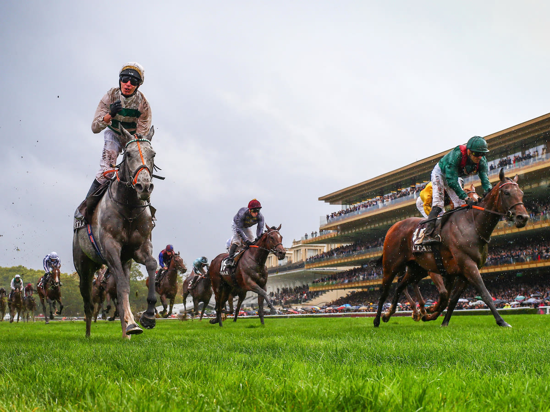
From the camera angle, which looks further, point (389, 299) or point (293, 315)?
point (389, 299)

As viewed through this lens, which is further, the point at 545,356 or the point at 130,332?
the point at 130,332

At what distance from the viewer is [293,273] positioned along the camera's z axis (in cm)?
7319

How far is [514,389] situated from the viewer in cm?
235

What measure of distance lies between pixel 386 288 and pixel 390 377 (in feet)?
25.7

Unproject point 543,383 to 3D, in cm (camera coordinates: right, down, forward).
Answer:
(138, 91, 251)

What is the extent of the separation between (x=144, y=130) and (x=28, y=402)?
605cm

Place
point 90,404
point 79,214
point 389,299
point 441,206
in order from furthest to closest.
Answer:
point 389,299 > point 441,206 > point 79,214 > point 90,404

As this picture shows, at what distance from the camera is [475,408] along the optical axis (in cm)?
206

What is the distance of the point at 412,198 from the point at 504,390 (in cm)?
4386

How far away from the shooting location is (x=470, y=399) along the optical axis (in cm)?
215

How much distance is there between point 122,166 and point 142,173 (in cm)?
93

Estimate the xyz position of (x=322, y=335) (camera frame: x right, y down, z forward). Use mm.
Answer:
(693, 1873, 7082)

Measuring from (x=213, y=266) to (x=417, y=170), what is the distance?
123ft

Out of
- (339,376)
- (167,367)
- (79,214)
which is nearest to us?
(339,376)

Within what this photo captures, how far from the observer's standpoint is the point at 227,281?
13.8m

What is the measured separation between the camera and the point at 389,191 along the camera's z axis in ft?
181

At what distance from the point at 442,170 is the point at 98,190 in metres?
6.46

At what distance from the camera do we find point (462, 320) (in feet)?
44.5

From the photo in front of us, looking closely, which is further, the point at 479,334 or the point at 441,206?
the point at 441,206

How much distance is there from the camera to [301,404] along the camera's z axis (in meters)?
2.05

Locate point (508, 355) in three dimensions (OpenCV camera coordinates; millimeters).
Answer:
(1810, 1159, 3803)

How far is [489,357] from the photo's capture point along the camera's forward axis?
3703 millimetres
